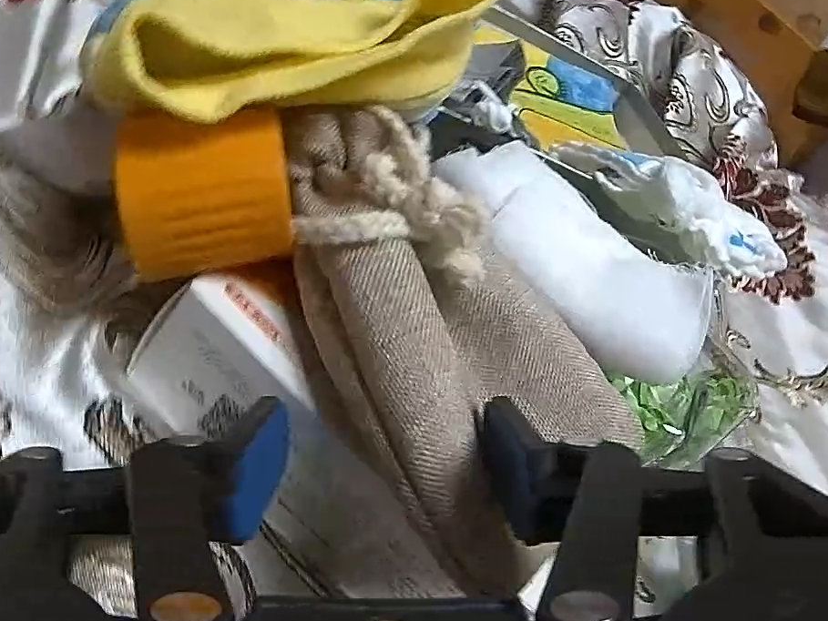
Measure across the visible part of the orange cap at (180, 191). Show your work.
True span: about 4.1 cm
Opposite edges: (115, 198), (288, 182)
Apparent span = sqrt((288 - 115)^2 + (198 - 182)^2) = 174 px
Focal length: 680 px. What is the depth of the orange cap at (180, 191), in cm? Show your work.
Depth = focal length * true span / apparent span = 680 * 4.1 / 174 = 16.0 cm
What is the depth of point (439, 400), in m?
0.150
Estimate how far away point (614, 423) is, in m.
0.203
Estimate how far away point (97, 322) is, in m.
0.194
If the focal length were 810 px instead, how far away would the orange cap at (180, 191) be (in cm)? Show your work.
Depth = focal length * true span / apparent span = 810 * 4.1 / 174 = 19.1 cm
